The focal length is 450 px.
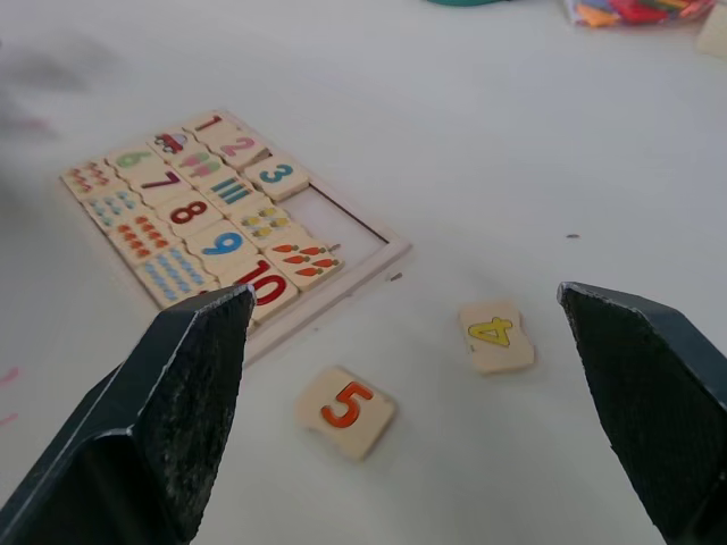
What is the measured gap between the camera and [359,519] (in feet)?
0.523

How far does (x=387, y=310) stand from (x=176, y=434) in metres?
0.161

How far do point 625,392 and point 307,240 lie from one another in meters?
0.189

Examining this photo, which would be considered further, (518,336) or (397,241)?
(397,241)

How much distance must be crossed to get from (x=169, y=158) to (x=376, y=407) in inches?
8.54

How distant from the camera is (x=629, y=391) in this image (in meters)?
0.079

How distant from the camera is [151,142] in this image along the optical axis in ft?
1.002

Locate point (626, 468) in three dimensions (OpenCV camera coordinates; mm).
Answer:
(47, 35, 81)

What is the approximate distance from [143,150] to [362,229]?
0.544 feet

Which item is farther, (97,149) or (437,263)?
(97,149)

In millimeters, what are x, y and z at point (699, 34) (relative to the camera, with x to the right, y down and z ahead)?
(341, -248, 456)

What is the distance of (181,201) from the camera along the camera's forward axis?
265 millimetres

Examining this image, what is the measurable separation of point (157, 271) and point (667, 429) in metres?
0.224

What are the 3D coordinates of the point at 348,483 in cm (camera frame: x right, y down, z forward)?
(-0.7, 7.8, 16.8)

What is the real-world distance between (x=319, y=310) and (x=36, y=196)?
0.198 m

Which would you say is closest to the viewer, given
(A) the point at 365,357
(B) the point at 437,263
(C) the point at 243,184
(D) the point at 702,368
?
(D) the point at 702,368

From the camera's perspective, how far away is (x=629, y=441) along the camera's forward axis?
0.079 metres

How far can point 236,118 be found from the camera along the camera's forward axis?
1.080 feet

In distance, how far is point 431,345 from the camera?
209 millimetres

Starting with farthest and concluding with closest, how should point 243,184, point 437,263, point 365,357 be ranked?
point 243,184, point 437,263, point 365,357

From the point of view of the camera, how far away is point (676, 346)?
2.66 inches

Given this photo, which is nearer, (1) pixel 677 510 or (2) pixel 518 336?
(1) pixel 677 510

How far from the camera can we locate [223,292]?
0.311ft
